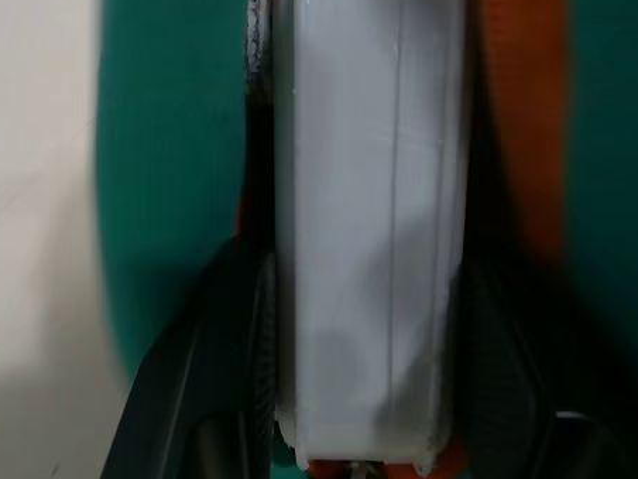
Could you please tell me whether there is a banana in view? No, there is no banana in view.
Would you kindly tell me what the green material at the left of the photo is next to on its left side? The green material is next to a pale, off-white surface.
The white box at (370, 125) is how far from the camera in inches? 3
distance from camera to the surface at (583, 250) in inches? 3
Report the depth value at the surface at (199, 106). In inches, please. 3
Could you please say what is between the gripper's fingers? A long white rectangular object
